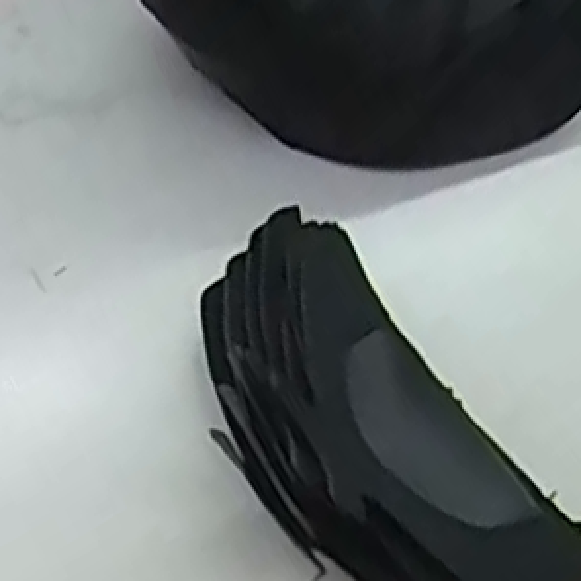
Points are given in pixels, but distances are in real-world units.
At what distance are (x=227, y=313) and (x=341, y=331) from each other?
0.045 meters

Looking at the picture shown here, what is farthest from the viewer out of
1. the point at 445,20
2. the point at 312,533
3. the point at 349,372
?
the point at 445,20

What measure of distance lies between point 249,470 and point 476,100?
9.04 inches

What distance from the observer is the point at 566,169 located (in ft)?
1.768

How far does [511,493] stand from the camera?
392 mm

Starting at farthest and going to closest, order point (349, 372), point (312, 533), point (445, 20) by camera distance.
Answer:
point (445, 20) > point (349, 372) > point (312, 533)

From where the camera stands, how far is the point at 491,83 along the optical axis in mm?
535

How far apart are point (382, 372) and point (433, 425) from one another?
0.100ft

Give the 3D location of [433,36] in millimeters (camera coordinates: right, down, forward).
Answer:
(62, -111, 506)

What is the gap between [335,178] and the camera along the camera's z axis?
20.55 inches

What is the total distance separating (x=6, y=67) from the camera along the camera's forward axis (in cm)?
54.5

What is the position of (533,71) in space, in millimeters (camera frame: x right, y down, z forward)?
(113, -102, 542)

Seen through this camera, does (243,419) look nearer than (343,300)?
Yes

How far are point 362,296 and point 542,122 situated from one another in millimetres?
166

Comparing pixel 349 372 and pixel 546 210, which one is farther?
pixel 546 210

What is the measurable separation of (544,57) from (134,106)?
19.5cm

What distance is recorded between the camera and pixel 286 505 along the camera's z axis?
1.254ft

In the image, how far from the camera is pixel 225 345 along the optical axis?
421 mm

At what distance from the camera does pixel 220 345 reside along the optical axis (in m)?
0.423

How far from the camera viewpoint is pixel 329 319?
443 millimetres

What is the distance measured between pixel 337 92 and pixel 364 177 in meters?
0.042

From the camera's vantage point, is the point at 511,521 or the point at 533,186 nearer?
the point at 511,521

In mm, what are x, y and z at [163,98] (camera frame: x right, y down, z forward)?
(-61, -92, 540)
